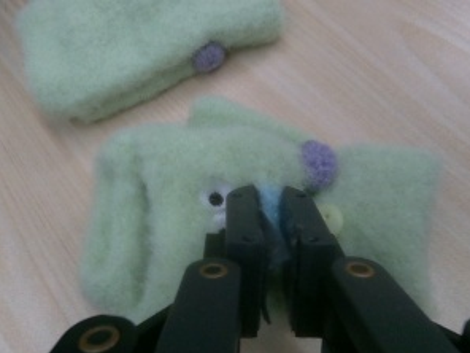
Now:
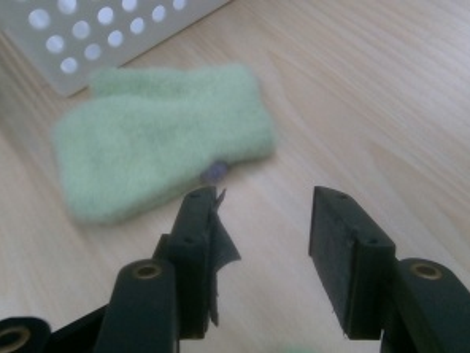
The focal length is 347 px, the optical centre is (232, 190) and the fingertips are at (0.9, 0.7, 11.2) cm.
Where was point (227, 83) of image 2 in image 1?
out of view
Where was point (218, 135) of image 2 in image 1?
[212, 8]
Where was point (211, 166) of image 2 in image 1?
[205, 45]
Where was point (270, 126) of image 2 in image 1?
[275, 3]
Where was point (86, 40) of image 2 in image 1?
out of view
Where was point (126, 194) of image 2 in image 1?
[101, 78]
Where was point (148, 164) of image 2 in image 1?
[128, 44]
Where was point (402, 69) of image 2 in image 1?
out of view
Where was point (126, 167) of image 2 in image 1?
[102, 49]
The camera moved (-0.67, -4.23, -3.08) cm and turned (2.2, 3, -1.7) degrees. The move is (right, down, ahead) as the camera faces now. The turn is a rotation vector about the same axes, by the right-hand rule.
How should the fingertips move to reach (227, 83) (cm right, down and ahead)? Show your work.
In image 1: out of view, so can't triangulate
Depth by eye: about 20.8 cm
Right of the camera = (x - centre x) * depth / focal length = (227 - 232) * 20.8 / 347 = -0.3 cm
Down from the camera = (y - centre y) * depth / focal length = (83 - 190) * 20.8 / 347 = -6.4 cm
From the fingertips = (right, down, depth) - fingertips = (-0.3, -6.4, 20.8) - (0.9, 0.7, 11.2) = (-1.2, -7.1, 9.6) cm
Between the fingers? no
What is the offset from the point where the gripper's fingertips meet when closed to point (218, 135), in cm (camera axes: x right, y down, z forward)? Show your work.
In image 1: (212, 8)
Lens distortion: small
Without the rotation = (212, 8) rotated by (-2.2, -3, 1.7) degrees = (199, 23)
Parallax in y = 23 - 135 = -112 px
Pixels from centre = 23 - 190 = -167 px
Depth = (focal length * move down - pixels from centre * move ahead) / parallax = (347 * (-4.23) - (-167) * (-3.08)) / (-112) = (-1467.81 - 514.36) / (-112) = -1982.17 / (-112) = 17.7 cm
Right of the camera = (x - centre x) * depth / focal length = (218 - 232) * 17.7 / 347 = -0.7 cm
Down from the camera = (y - centre y) * depth / focal length = (135 - 190) * 17.7 / 347 = -2.8 cm
From the fingertips = (right, down, depth) - fingertips = (-0.7, -2.8, 17.7) - (0.9, 0.7, 11.2) = (-1.6, -3.5, 6.5) cm
Between the fingers? no
